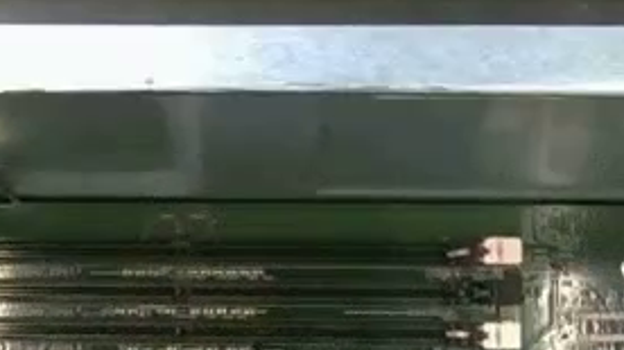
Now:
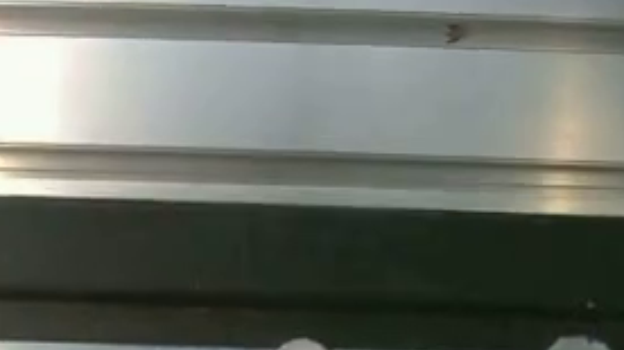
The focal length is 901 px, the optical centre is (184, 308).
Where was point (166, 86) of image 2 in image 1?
out of view
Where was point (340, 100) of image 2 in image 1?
out of view
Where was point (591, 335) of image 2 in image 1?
out of view
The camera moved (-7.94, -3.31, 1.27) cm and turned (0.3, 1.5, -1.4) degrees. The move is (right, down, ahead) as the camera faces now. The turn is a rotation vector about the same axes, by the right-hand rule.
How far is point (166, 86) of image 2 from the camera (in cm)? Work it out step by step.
In image 1: out of view, so can't triangulate
Depth: about 24.9 cm
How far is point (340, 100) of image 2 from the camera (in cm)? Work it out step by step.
In image 1: out of view, so can't triangulate
Depth: about 24.9 cm
